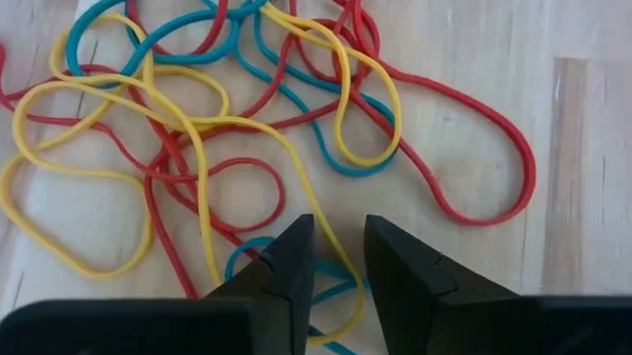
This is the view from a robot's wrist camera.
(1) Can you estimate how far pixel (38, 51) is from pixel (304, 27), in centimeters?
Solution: 10.3
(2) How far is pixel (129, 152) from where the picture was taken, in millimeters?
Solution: 116
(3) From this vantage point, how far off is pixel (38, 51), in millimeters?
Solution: 125
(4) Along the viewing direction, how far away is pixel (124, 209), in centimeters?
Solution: 11.4
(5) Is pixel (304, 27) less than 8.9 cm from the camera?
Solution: No
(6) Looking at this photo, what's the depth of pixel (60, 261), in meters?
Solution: 0.113
